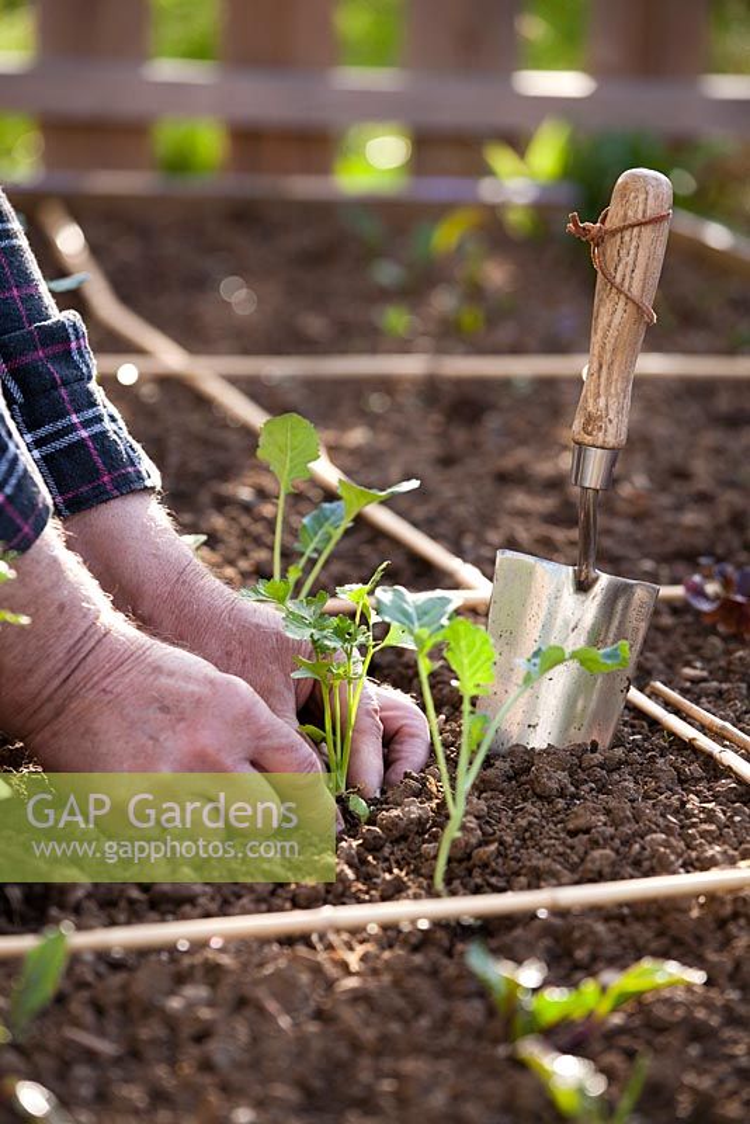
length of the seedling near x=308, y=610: 17.7cm
